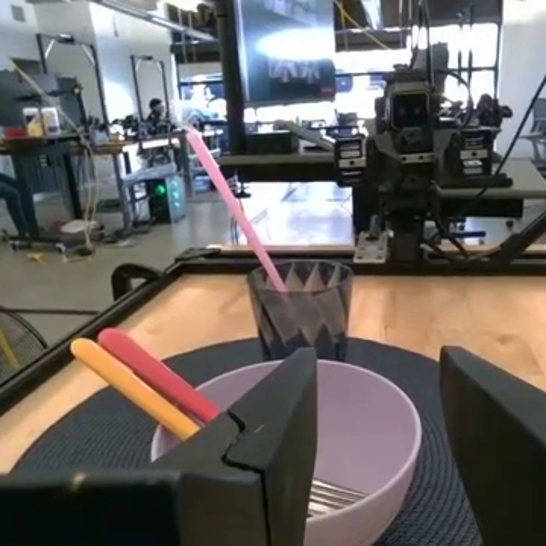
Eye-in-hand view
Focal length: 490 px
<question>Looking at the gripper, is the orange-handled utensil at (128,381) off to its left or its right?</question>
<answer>Left.</answer>
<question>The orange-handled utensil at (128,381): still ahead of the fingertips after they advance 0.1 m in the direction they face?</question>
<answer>Yes.</answer>
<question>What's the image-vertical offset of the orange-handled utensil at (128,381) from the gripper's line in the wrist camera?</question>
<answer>0.090 m down.</answer>
